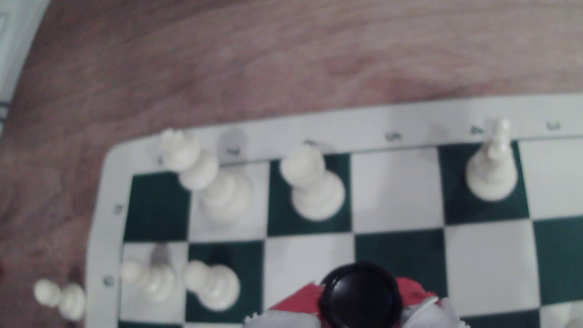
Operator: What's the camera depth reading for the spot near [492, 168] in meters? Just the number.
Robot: 0.181
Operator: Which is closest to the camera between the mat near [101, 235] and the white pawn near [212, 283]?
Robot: white pawn
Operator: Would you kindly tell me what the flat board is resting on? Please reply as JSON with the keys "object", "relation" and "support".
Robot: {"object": "flat board", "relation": "on", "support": "brown wood-like surface"}
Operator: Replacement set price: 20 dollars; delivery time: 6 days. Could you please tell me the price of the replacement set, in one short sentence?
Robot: The replacement set costs 20 dollars.
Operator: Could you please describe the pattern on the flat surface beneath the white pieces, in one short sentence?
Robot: It has a checkered pattern of dark green and white squares.
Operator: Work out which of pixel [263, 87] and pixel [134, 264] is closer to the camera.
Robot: pixel [134, 264]
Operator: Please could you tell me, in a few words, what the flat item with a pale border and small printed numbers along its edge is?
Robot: A chessboard mat
